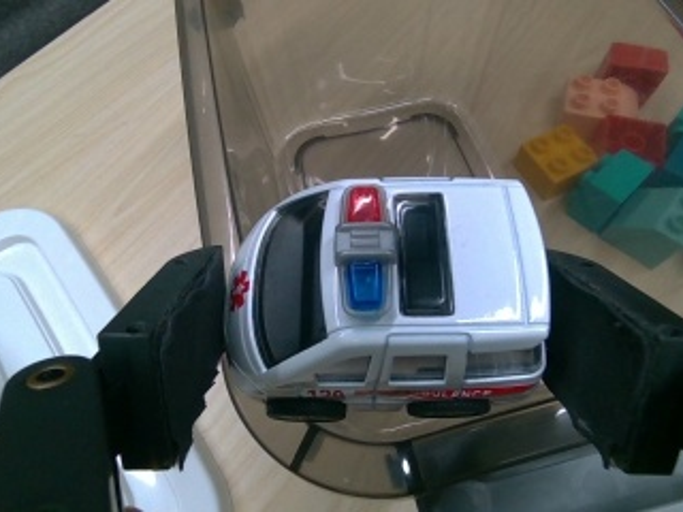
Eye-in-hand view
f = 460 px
Q: Any idea how far the surface at (141, 97) is from the surface at (255, 393)?
1) 0.610 m
2) 0.155 m
3) 0.307 m
A: 3) 0.307 m
Q: How much more depth does the surface at (120, 139) have than the surface at (148, 310)?
1) 1.173 m
2) 0.240 m
3) 0.691 m
4) 0.407 m
A: 2) 0.240 m
Q: Range to the surface at (141, 97)?
1) 0.040 m
2) 0.328 m
3) 0.163 m
4) 0.081 m
A: 2) 0.328 m
Q: what is distance of the surface at (116, 48) to the camera
1) 3.176 m
2) 0.735 m
3) 1.528 m
4) 0.354 m
A: 4) 0.354 m
Q: Could you estimate how far the surface at (645, 340) is from the camera?
1) 0.066 m
2) 0.042 m
A: 1) 0.066 m
